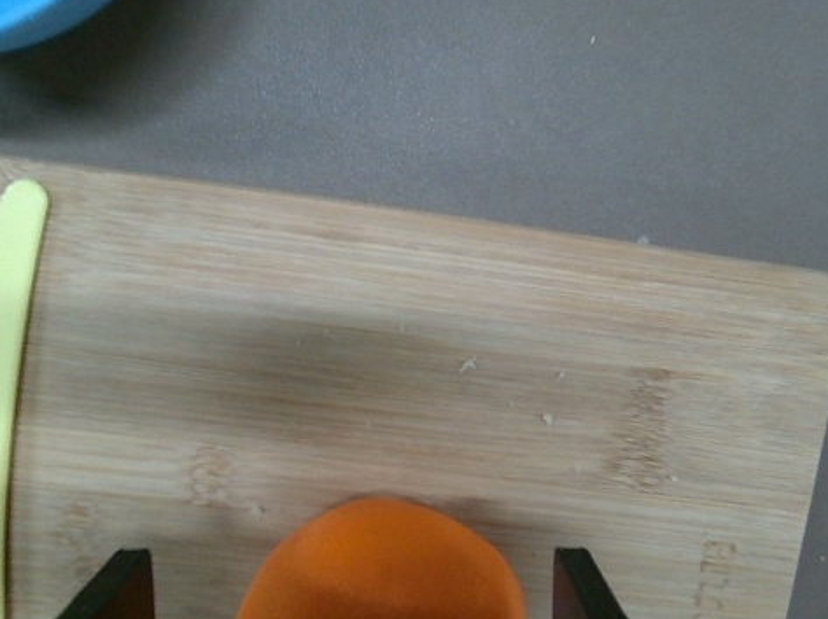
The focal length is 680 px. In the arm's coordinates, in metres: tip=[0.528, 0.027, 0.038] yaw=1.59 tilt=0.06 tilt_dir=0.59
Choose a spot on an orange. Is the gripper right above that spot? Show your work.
Orange: pixel (378, 614)
Where the gripper would land: (355, 562)
Error right in the picture ≈ 0.005 m
Error up in the picture ≈ -0.004 m
Picture right, in the arm's axes = (cos(yaw), sin(yaw)) = (cos(1.59), sin(1.59)) = (-0.019, 1.000)
Picture up, in the arm's axes = (-sin(yaw), cos(yaw)) = (-1.000, -0.019)
Move = error right × picture right + error up × picture up = 0.005 × (-0.019, 1.000) + (-0.004) × (-1.000, -0.019) = (0.004, 0.005) m
Target = tip + move = (0.528, 0.027) + (0.004, 0.005) = (0.532, 0.032) m
Distance to move = √(0.004² + 0.005²) = 0.006 m
Lined up (within 0.02 m)? 0.006 < 0.02, so yes
